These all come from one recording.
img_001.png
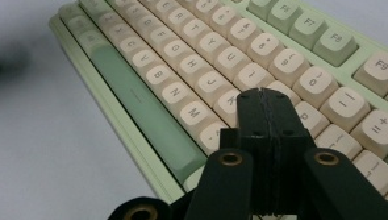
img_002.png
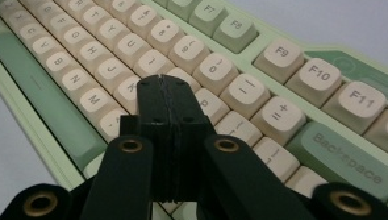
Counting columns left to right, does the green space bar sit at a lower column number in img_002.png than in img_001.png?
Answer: yes
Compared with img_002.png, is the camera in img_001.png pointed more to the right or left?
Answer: left
